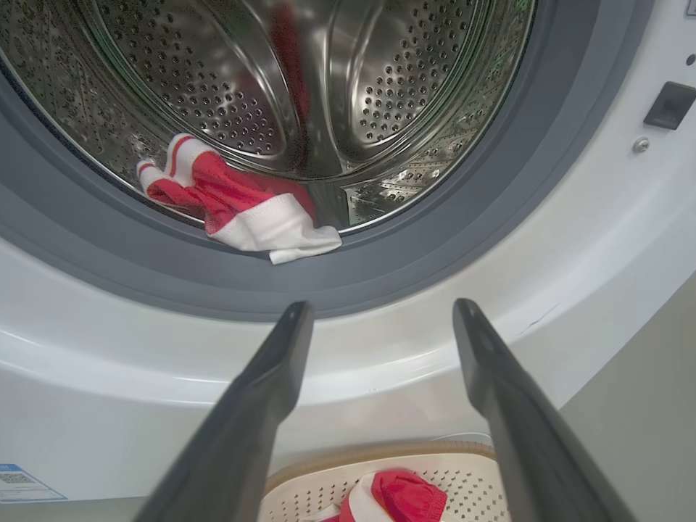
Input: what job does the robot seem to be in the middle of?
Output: moving laundry at a washing machine
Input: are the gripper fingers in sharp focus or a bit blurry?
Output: a bit blurry
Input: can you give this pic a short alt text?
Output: a gripper in front of an open washing machine with a red and white cloth item hanging at the edge of the drum.
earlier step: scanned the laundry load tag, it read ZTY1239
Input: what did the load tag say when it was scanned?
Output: ZTY1239
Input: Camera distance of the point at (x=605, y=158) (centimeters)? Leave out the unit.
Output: 18.0
